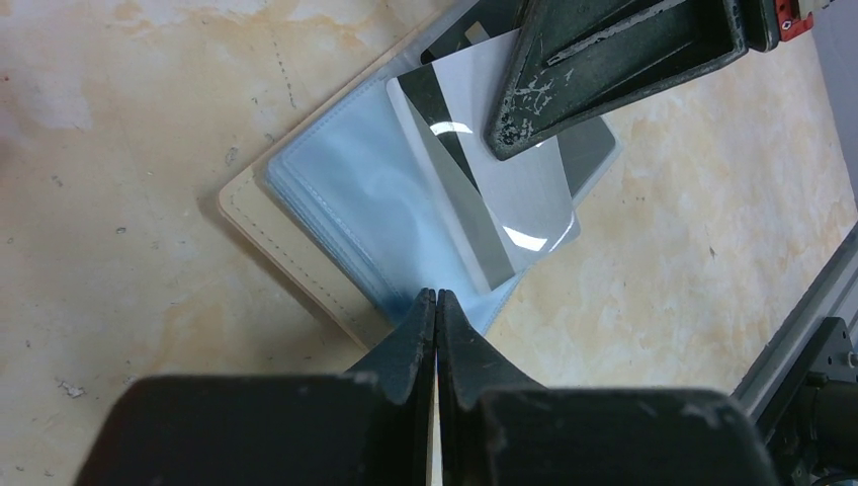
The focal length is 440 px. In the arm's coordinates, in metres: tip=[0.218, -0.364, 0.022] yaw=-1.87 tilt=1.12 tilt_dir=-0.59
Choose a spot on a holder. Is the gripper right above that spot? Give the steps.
Holder: pixel (335, 201)
Going straight down, the gripper lands at: (419, 300)
Error right in the picture: about -0.037 m
Error up in the picture: about 0.028 m
Picture right, in the arm's axes = (cos(yaw), sin(yaw)) = (cos(-1.87), sin(-1.87)) = (-0.295, -0.956)
Picture up, in the arm's axes = (-sin(yaw), cos(yaw)) = (0.956, -0.295)
Move = error right * picture right + error up * picture up = -0.037 * (-0.295, -0.956) + 0.028 * (0.956, -0.295) = (0.038, 0.027) m
New position = tip + move = (0.218, -0.364) + (0.038, 0.027) = (0.256, -0.337) m
Distance to move = sqrt(0.038^2 + 0.027^2) = 0.047 m
Lined up (within 0.02 m)? 0.047 >= 0.02, so no
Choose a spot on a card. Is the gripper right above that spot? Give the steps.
Card: pixel (505, 201)
Going straight down, the gripper lands at: (419, 300)
Error right in the picture: about 0.027 m
Error up in the picture: about 0.037 m
Picture right, in the arm's axes = (cos(yaw), sin(yaw)) = (cos(-1.87), sin(-1.87)) = (-0.295, -0.956)
Picture up, in the arm's axes = (-sin(yaw), cos(yaw)) = (0.956, -0.295)
Move = error right * picture right + error up * picture up = 0.027 * (-0.295, -0.956) + 0.037 * (0.956, -0.295) = (0.027, -0.037) m
New position = tip + move = (0.218, -0.364) + (0.027, -0.037) = (0.245, -0.401) m
Distance to move = sqrt(0.027^2 + (-0.037)^2) = 0.046 m
Lined up (within 0.02 m)? 0.046 >= 0.02, so no
